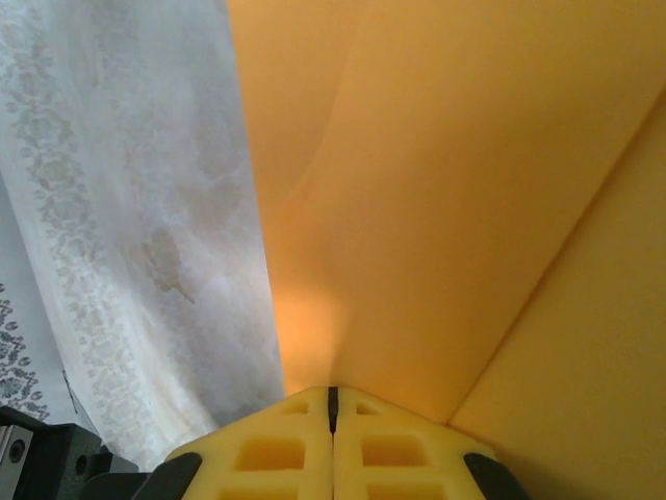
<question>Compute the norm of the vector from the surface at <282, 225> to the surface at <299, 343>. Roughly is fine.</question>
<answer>Approx. 0.03 m</answer>
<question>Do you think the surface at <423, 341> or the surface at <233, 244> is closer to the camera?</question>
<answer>The surface at <423, 341></answer>
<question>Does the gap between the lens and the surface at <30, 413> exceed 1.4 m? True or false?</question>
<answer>False</answer>
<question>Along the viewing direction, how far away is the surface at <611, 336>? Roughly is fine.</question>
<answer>Approx. 0.05 m</answer>
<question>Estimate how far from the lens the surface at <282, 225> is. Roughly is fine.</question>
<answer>Approx. 0.09 m</answer>
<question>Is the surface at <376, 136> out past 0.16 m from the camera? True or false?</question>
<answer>False</answer>
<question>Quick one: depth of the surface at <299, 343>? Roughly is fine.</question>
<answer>Approx. 0.10 m</answer>
